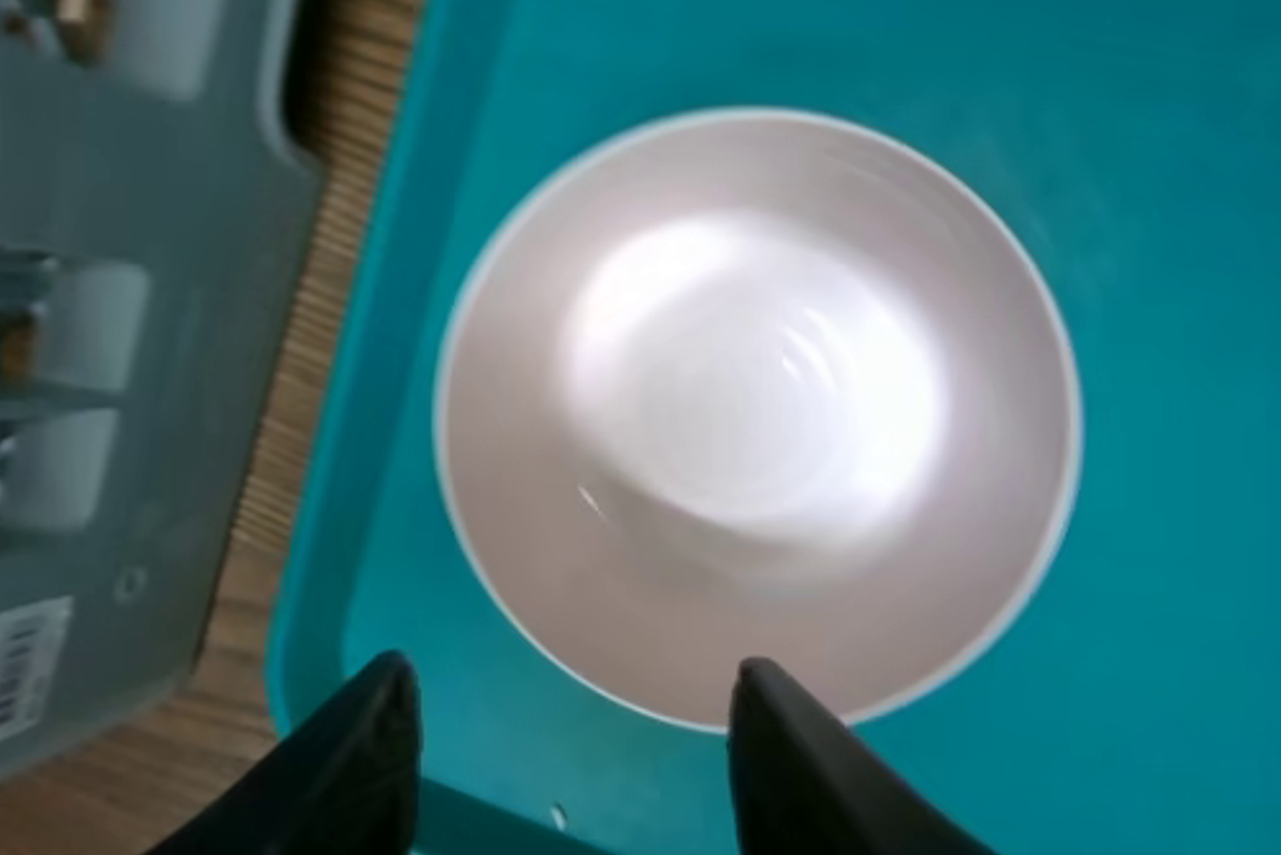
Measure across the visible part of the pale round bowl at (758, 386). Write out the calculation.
Real size ≈ 12.5 cm
Opposite edges: (438, 440), (1078, 394)
Apparent size = √((1078 - 438)² + (440 - 394)²) = 642 px
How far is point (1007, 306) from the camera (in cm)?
16.5
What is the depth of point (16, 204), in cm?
14.3
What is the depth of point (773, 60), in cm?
20.3
